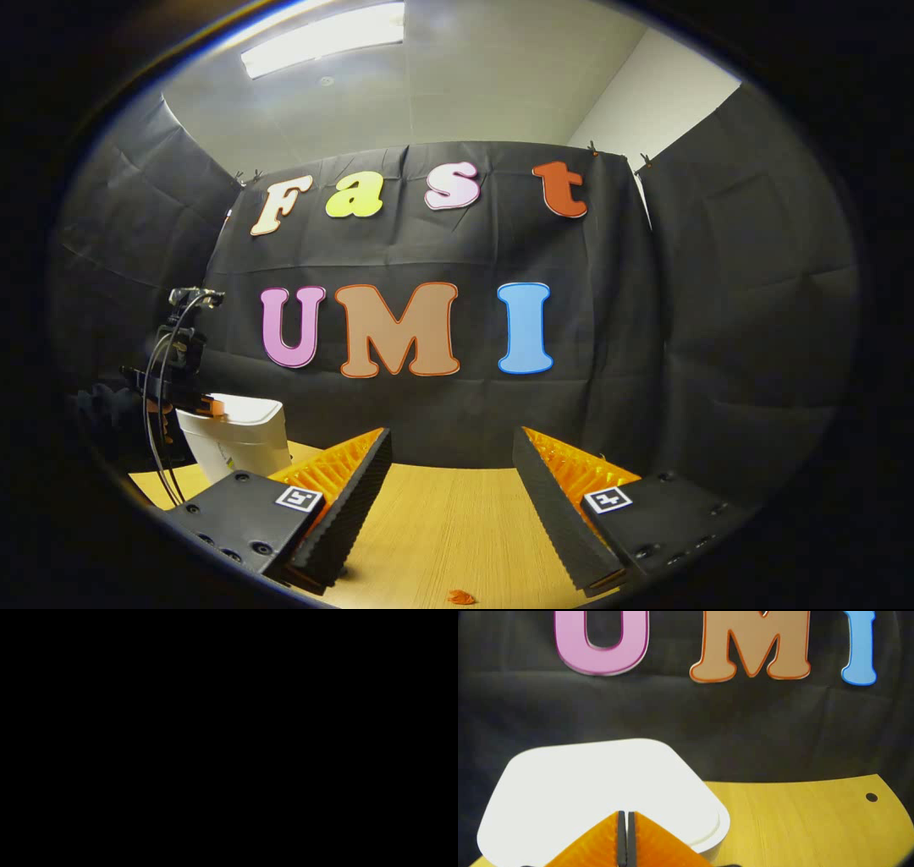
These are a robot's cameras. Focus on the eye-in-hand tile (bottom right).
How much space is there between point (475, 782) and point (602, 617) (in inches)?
35.15

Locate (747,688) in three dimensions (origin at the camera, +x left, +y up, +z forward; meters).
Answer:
(-0.151, 0.129, 0.518)

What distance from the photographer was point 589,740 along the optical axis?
1.933ft

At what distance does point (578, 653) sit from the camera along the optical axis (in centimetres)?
46.9

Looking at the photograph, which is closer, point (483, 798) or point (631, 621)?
point (631, 621)

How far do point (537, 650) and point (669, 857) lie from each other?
0.620 metres

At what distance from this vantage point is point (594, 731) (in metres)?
0.575

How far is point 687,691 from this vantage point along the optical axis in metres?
0.523

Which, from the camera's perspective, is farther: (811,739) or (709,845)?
(811,739)

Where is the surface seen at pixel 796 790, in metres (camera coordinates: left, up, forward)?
(-0.336, -0.180, 0.603)

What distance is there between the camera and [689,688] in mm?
519

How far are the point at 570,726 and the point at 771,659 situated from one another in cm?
56.2

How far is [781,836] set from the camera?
44.1cm

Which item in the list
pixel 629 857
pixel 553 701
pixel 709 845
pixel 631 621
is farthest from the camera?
pixel 553 701

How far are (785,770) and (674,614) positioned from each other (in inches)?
22.58

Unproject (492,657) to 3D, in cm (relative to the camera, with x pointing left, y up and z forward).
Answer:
(57.9, 27.0, 45.6)

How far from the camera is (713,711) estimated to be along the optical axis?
549 millimetres

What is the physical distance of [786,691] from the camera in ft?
1.700

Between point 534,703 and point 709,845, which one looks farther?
point 534,703

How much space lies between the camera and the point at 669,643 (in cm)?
46.4

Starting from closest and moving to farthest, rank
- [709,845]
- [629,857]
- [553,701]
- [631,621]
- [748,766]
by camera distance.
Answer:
[629,857] → [709,845] → [631,621] → [553,701] → [748,766]

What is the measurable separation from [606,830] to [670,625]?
0.474 metres

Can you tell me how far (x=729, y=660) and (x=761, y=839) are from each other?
18.03 inches
